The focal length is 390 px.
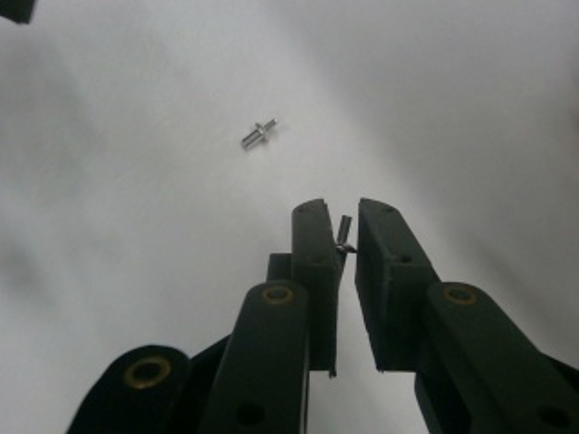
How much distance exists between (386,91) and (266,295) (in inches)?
5.12

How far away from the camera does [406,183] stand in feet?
0.518

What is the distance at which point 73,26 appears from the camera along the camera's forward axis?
20.4 cm

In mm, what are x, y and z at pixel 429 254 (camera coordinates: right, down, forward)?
(54, 14, 148)

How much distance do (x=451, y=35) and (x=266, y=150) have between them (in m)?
0.101

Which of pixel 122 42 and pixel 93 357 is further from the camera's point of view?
pixel 122 42

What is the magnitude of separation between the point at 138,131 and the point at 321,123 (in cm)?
8.3

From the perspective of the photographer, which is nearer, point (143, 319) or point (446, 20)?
point (143, 319)

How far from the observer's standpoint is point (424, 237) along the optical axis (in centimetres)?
15.0

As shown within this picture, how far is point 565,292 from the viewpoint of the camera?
5.44 inches

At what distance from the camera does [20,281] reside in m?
0.164

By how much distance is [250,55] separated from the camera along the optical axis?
0.186 m

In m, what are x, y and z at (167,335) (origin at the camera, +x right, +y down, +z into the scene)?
(-0.046, 0.045, 0.151)

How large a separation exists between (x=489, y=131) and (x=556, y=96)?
0.034 metres

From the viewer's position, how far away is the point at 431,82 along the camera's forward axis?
0.171 metres

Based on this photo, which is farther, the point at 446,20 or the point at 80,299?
the point at 446,20

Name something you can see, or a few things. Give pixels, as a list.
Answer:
- tiny metal pin (342, 230)

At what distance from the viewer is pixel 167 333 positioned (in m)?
0.151
